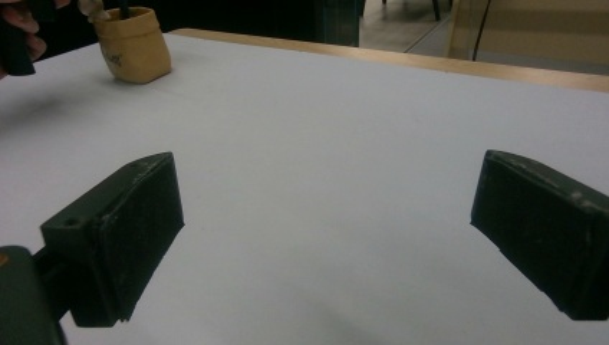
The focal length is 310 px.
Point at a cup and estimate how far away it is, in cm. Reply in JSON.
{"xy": [132, 46], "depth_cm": 37.5}
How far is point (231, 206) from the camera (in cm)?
21.6
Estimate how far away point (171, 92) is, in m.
0.375
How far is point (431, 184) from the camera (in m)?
0.215
